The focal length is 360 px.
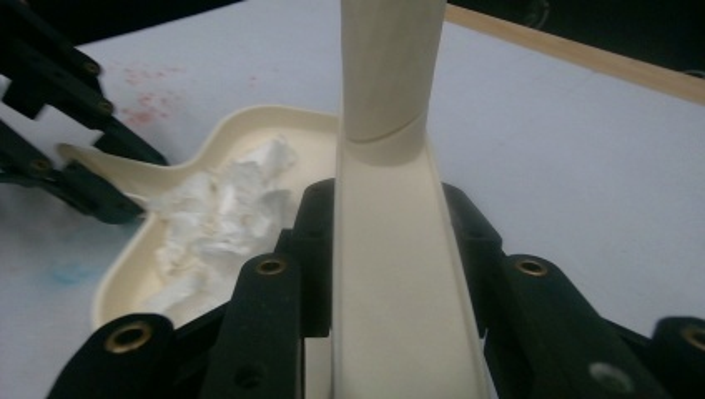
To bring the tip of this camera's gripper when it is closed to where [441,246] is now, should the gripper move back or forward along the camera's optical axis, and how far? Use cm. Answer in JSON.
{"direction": "back", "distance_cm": 3.2}

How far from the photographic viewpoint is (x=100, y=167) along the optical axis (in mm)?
194

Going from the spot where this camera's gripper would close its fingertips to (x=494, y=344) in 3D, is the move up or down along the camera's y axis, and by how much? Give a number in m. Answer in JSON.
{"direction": "down", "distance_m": 0.023}

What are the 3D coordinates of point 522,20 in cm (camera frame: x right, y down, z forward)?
(75.9, -79.2, 159.2)

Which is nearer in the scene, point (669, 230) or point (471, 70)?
point (669, 230)

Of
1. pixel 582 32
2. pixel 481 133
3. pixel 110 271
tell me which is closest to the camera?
pixel 110 271

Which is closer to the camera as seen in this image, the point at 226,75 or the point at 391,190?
the point at 391,190

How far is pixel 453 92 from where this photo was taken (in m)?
0.299

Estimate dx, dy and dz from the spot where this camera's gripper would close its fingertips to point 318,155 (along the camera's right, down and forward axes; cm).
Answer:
(-3.1, -3.6, 13.2)

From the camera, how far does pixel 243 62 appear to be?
34.3 cm

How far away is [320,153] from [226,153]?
0.061 meters

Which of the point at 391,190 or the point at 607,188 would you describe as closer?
the point at 391,190

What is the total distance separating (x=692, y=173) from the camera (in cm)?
22.6

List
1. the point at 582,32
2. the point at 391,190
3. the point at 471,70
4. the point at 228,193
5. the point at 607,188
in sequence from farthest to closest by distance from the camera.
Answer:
the point at 582,32 > the point at 471,70 > the point at 607,188 > the point at 228,193 > the point at 391,190

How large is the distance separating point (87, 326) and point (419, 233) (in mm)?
167

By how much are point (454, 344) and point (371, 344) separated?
15mm

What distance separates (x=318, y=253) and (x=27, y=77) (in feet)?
0.632

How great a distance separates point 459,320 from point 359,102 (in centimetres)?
5.8

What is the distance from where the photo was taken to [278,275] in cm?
6.9

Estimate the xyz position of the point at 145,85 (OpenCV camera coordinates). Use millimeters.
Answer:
(-183, -101, 319)

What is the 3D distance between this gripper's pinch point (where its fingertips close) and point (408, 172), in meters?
0.021

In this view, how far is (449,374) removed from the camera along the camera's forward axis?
0.061 metres

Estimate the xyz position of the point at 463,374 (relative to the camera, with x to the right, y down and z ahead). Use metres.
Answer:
(0.019, 0.030, 0.061)

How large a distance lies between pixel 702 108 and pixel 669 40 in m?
1.412

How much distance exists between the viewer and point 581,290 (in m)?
0.172

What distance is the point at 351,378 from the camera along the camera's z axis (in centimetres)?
6.1

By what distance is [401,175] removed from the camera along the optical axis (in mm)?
97
